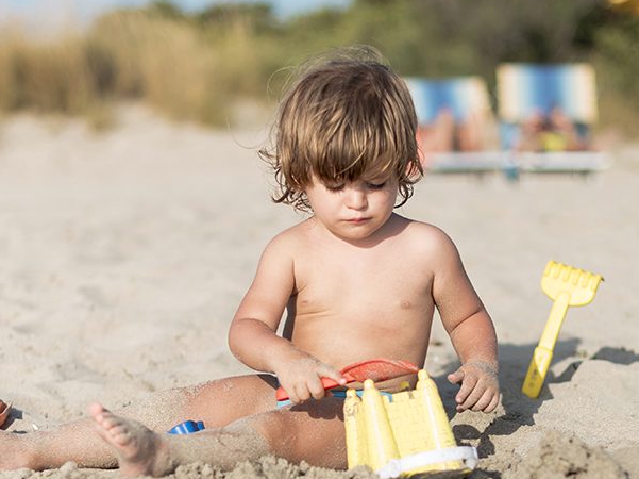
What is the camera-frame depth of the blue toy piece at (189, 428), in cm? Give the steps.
Edge pixels: (168, 430), (205, 426)
True size parallel to the image plane: about 8.6 cm
Apparent size = sqrt((205 - 168)^2 + (430 - 426)^2) = 37 px
Focal length: about 1010 px
Depth = focal length * true size / apparent size = 1010 * 8.6 / 37 = 234.8 cm
